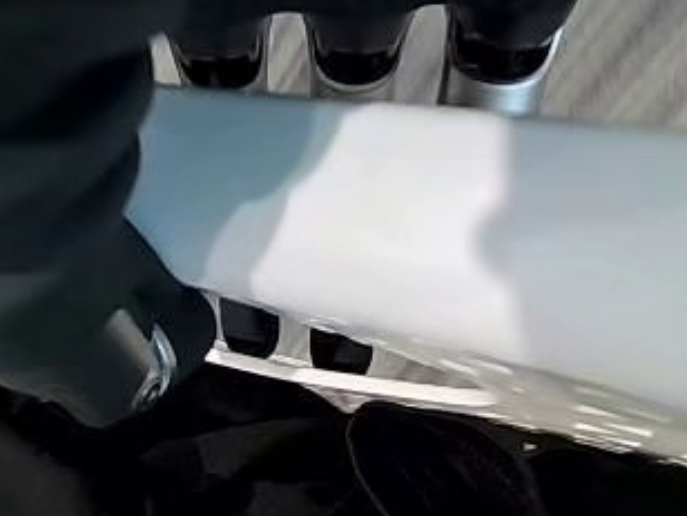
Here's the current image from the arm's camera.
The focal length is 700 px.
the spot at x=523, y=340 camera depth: 8.0 cm
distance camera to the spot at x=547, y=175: 7.6 cm
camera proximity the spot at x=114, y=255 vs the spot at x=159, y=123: the spot at x=114, y=255
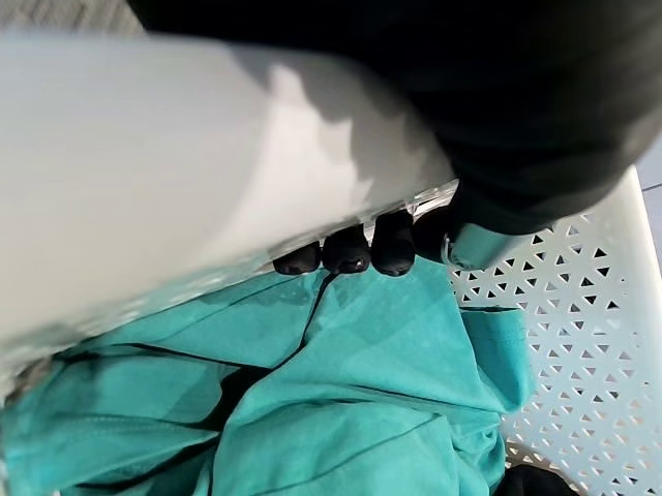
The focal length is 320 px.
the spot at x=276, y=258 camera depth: 9.4 cm
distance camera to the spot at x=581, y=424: 19.7 cm
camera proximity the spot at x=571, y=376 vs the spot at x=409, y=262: the spot at x=409, y=262
